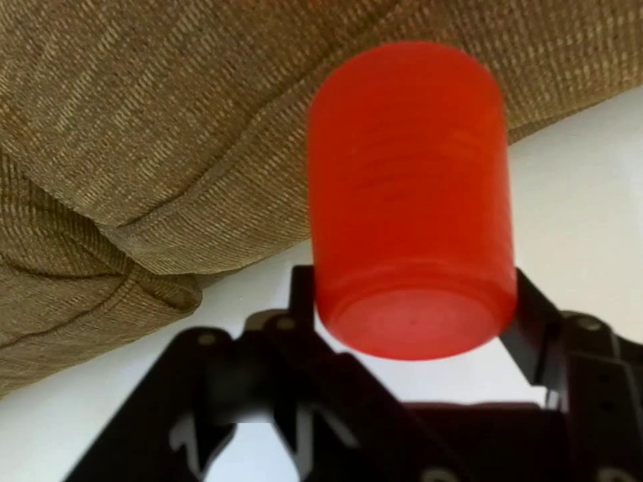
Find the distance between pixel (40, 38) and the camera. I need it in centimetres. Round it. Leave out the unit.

22

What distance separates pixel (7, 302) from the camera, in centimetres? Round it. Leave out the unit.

33

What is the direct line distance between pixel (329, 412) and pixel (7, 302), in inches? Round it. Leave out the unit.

13

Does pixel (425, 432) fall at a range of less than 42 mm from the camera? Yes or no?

No

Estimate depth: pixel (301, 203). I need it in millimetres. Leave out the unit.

281

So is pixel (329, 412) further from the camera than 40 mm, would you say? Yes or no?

Yes

